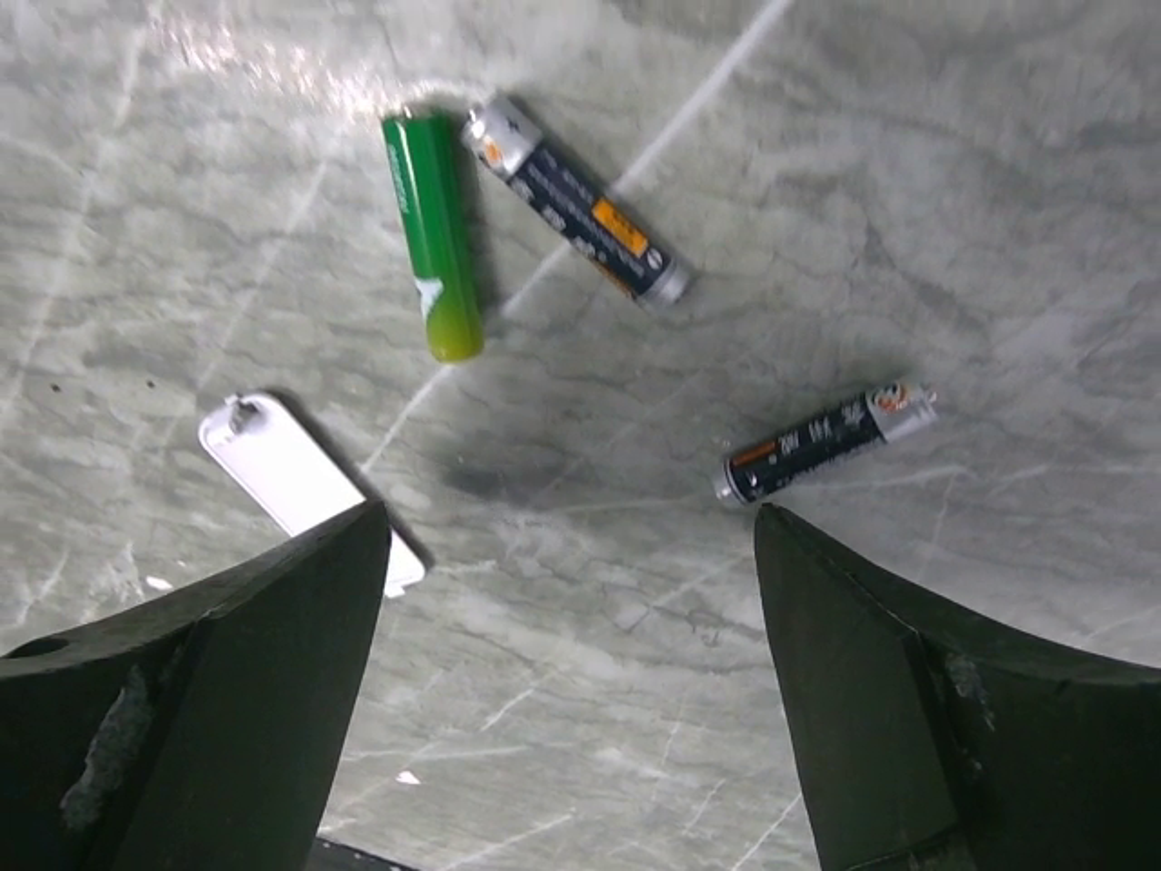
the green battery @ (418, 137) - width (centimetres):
1.0
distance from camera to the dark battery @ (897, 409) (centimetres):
12.6
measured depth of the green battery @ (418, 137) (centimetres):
11.1
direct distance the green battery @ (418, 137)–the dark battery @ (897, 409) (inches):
3.6
